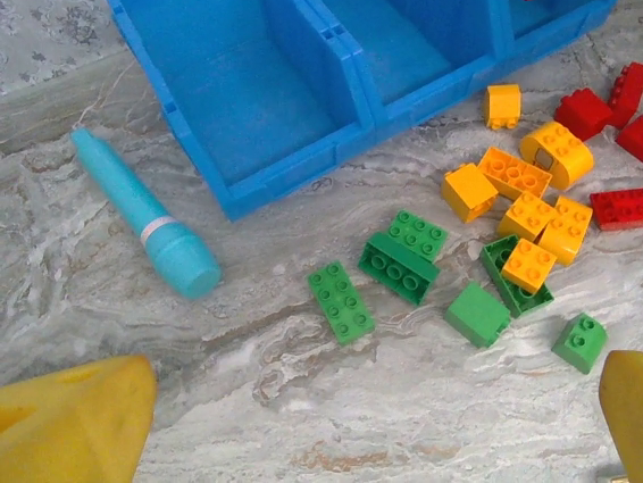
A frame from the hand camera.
### If the orange lego at (511,175) were shoved sideways into the teal tube, which side of the orange lego at (511,175) would take the hit, left or right, as the camera sees it?
left

### From the middle of the image, which direction, left or right, should a sideways sweep go so that it meets the teal tube on its way to the border?
left

### If a hand at the photo's centre reaches for the orange lego at (511,175), does it go left or right?
right

### If a printer prints this photo starting from its bottom edge, which of the teal tube or the orange lego at (511,175) gets printed first?
the teal tube

